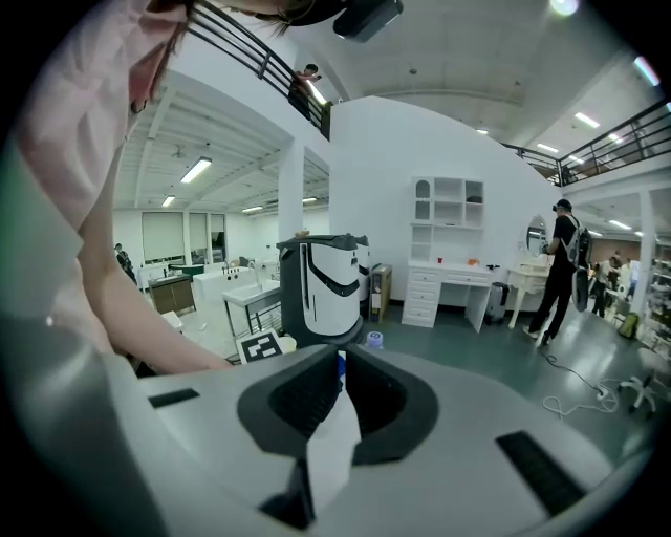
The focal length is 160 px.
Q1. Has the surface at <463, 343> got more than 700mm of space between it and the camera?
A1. Yes

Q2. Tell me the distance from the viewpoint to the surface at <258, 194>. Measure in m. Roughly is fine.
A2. About 4.65m

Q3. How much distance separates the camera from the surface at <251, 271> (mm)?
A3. About 4081mm

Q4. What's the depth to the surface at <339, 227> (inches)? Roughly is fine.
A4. About 103in

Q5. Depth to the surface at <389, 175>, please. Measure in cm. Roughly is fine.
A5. About 214cm

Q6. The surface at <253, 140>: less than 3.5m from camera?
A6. Yes

